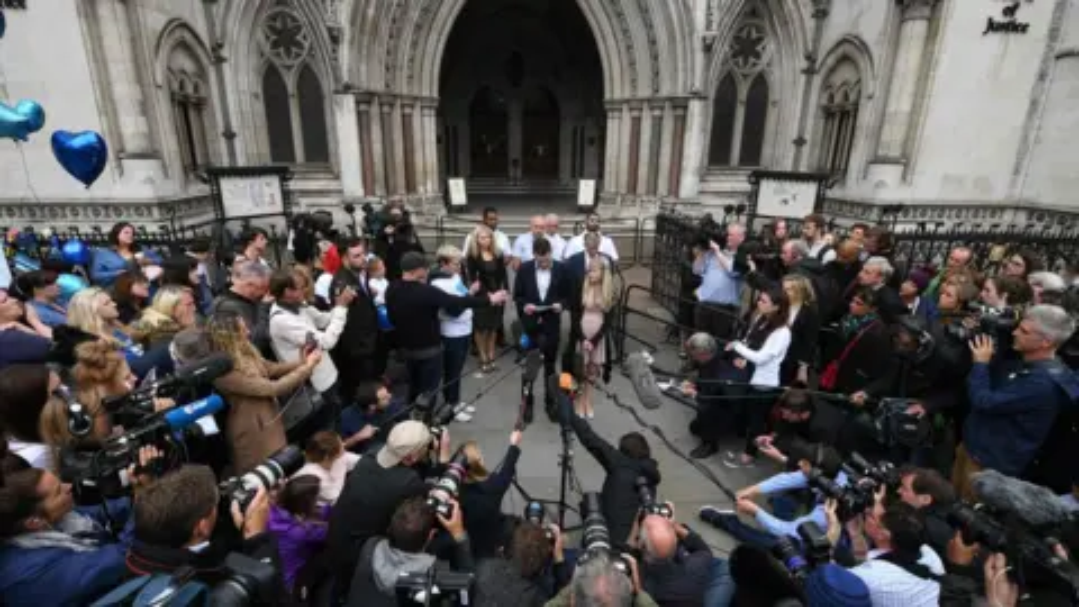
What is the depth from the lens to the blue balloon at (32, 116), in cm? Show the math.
Edge pixels: (22, 99), (40, 130)
True span parallel to the image plane ≈ 33.0 cm
Span in the image = √((40 - 22)² + (130 - 99)²) = 36 px
Focal length ≈ 520 px
Distance from the camera = focal length · true span / span in the image = 520 · 33.0 / 36 = 476.7 cm
